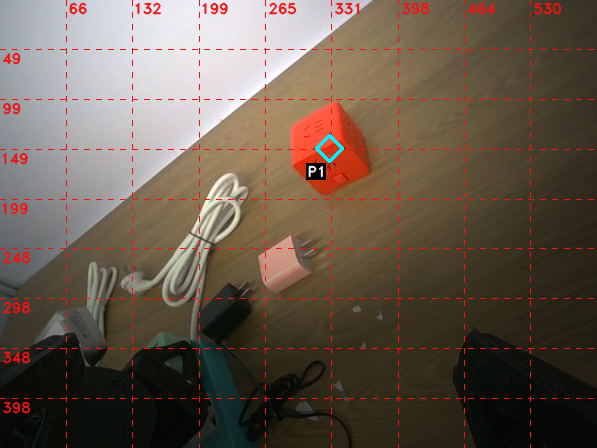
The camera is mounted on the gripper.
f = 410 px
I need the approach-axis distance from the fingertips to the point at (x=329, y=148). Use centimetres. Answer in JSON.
{"answer_cm": 31}

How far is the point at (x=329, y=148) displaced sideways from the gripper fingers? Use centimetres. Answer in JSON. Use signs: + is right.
{"right_cm": 6}

